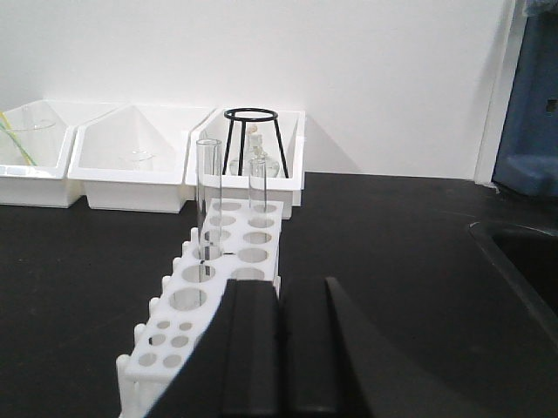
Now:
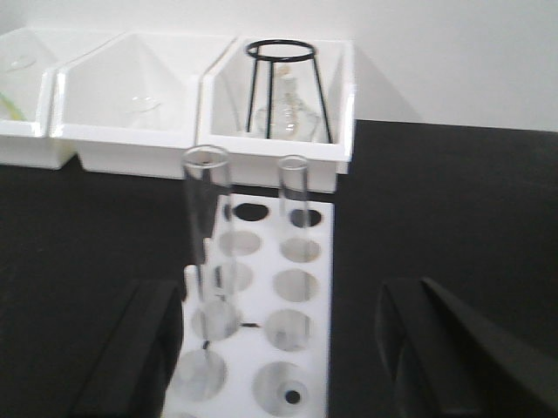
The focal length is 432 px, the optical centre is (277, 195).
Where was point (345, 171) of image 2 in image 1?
[298, 203]
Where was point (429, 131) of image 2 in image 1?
[367, 179]
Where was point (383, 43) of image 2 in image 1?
[327, 112]
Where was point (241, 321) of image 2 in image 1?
[223, 252]
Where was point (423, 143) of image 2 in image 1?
[362, 187]
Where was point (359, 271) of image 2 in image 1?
[308, 265]
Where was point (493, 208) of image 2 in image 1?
[410, 227]
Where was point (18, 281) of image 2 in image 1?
[47, 276]
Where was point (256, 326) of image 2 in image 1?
[233, 253]
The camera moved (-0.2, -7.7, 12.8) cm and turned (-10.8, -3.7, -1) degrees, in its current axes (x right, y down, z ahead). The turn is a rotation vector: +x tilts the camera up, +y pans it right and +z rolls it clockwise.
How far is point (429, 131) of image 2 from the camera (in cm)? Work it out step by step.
Match in image 1: (367, 179)
Lens distortion: small
With the camera's turn undone = (367, 179) rotated by (10.8, 3.7, 1) degrees = (400, 97)
Disparity in y = 97 - 131 = -34 px
Pixels from centre = 97 - 195 = -98 px
Depth = (focal length × move down - pixels from centre × move ahead) / disparity = (432 × (-7.7) - (-98) × 12.8) / (-34) = (-3326.4 - (-1254.4)) / (-34) = -2072 / (-34) = 60.9 cm
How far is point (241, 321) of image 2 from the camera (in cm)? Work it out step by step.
Match in image 1: (223, 252)
Lens distortion: small
With the camera's turn undone = (223, 252) rotated by (10.8, 3.7, 1) degrees = (251, 169)
Disparity in y = 169 - 321 = -152 px
Pixels from centre = 169 - 195 = -26 px
Depth = (focal length × move down - pixels from centre × move ahead) / disparity = (432 × (-7.7) - (-26) × 12.8) / (-152) = (-3326.4 - (-332.8)) / (-152) = -2993.6 / (-152) = 19.7 cm
